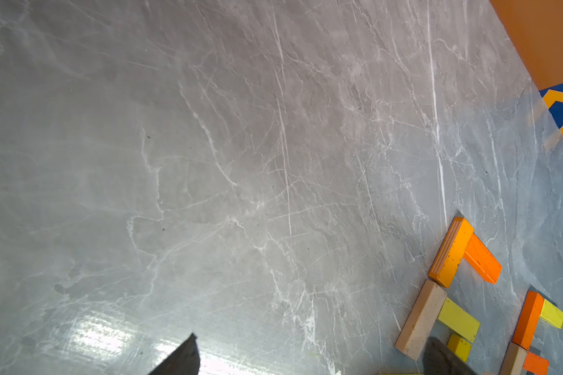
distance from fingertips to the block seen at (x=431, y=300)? That's about 257 mm.
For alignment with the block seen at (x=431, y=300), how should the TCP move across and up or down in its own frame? It's 146 mm right and 137 mm down in the gripper's frame.
